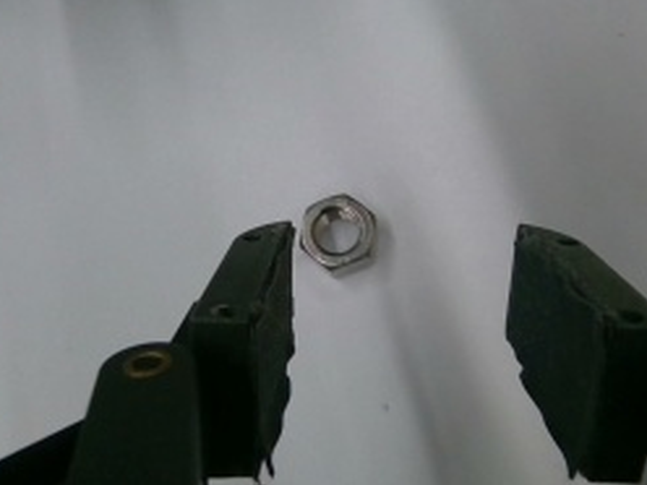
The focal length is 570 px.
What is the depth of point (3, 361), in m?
0.171
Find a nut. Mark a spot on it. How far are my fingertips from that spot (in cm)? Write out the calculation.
Where the fingertips would meet: pixel (390, 268), depth ≈ 11.2 cm
Nut: pixel (337, 207), depth ≈ 16.8 cm
Forward = object depth - fingertip depth = 16.8 - 11.2 = 5.6 cm
Right of the fingertips ≈ -1.1 cm
Down from the fingertips ≈ -1.4 cm
Total distance = √(forward² + right² + down²) = √(5.6² + (-1.1)² + (-1.4)²) = 5.9 cm
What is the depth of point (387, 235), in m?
0.171
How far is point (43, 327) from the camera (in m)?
0.173
